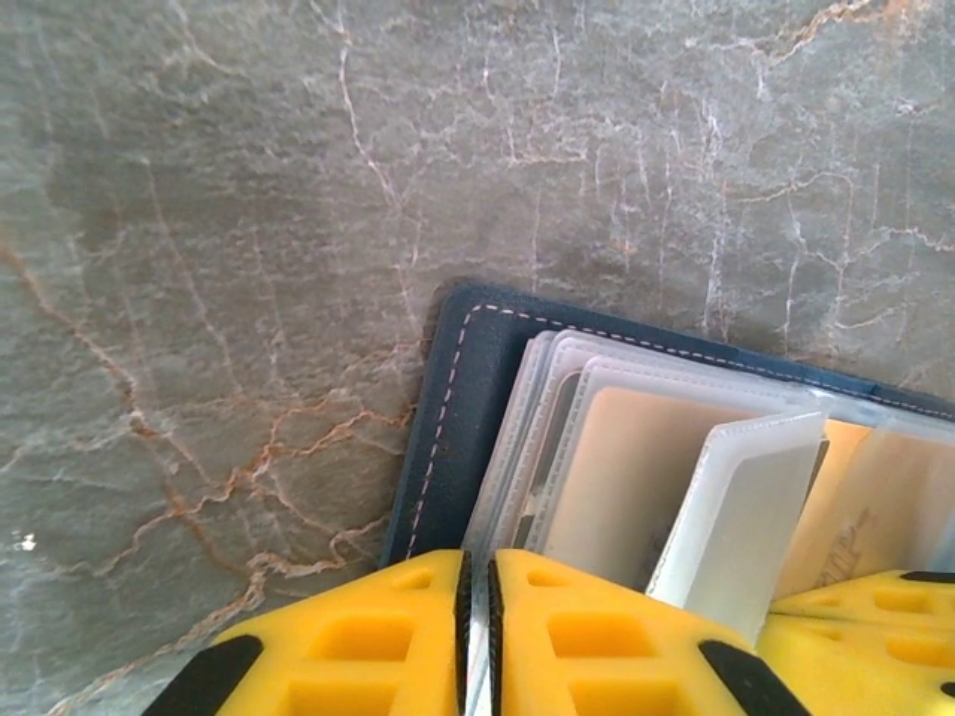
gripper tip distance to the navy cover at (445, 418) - 0.027 metres.
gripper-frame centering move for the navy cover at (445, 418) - 0.005 metres left, 0.025 metres up.
